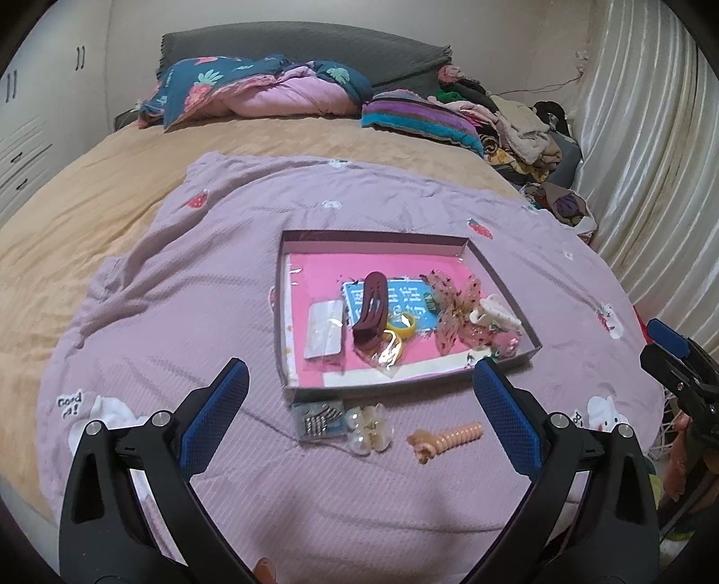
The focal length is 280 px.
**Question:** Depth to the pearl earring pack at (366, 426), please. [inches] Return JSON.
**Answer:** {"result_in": 8.4}

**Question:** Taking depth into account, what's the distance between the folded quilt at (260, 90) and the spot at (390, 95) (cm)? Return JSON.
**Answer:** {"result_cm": 61.4}

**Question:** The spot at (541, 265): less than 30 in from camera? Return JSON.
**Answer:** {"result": true}

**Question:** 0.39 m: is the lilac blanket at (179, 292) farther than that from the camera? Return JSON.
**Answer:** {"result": false}

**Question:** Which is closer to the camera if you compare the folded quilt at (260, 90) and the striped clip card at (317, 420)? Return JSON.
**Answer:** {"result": "striped clip card"}

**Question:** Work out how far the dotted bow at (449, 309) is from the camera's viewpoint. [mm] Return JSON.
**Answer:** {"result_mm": 318}

